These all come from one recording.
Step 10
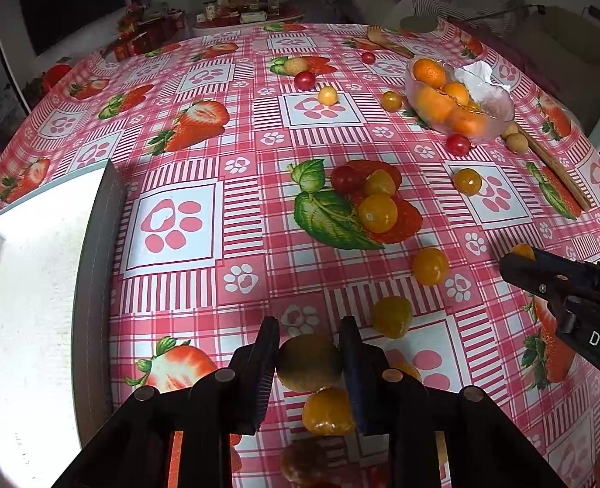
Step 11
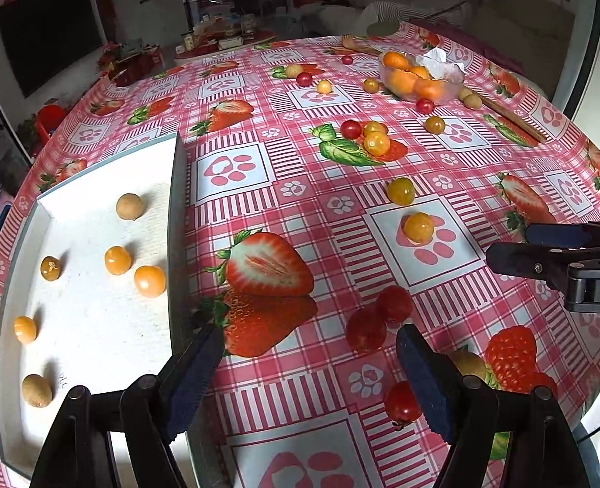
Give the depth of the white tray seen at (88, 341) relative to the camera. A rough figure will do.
14 cm
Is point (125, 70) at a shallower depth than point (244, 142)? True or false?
False
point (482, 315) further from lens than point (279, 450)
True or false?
True
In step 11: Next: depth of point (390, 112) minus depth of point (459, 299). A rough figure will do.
13 cm
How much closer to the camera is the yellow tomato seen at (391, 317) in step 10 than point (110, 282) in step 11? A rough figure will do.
5 cm
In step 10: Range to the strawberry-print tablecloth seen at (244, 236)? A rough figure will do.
16 cm
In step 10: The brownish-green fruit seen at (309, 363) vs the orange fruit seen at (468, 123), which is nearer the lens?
The brownish-green fruit
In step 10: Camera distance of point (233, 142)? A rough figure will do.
21 cm
